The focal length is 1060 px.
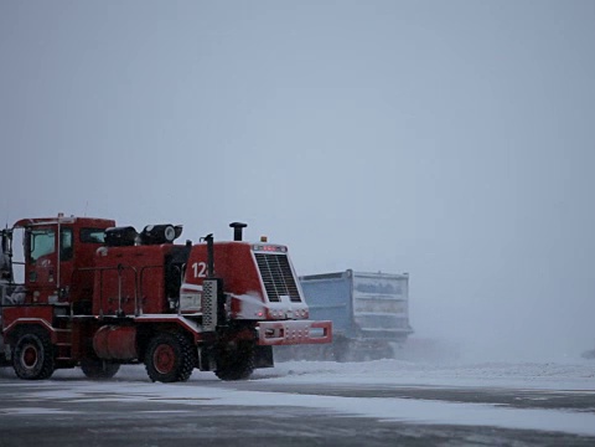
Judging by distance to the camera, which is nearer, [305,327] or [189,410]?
[189,410]

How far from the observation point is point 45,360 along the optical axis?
78.5ft

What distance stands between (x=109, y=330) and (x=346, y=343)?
41.0 feet

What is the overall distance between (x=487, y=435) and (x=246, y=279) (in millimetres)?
13248

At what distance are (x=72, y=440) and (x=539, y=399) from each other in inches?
290

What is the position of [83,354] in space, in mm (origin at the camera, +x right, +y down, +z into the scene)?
(-4820, 2951, 24159)

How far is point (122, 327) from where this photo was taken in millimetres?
23373

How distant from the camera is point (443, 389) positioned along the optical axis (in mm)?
17627

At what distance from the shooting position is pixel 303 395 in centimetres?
1629

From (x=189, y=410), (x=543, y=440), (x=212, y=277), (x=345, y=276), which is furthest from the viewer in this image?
(x=345, y=276)

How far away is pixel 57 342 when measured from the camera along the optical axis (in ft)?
78.7

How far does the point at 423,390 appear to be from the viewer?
56.4 ft

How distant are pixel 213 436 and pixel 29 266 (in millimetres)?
16315

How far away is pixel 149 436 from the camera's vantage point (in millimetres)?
10033

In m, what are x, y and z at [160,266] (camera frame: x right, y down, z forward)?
(-3.00, 0.94, 23.44)

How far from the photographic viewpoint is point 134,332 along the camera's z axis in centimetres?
2295

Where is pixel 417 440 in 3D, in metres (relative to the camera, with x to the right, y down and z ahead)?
(1.05, 1.90, 9.32)

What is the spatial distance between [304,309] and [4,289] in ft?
24.8

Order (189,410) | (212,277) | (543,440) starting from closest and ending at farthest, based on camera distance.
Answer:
(543,440) < (189,410) < (212,277)

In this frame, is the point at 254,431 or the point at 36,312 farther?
the point at 36,312

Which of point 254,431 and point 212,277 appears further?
point 212,277

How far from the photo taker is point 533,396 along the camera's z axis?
50.2 ft

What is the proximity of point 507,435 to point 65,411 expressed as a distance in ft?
20.0
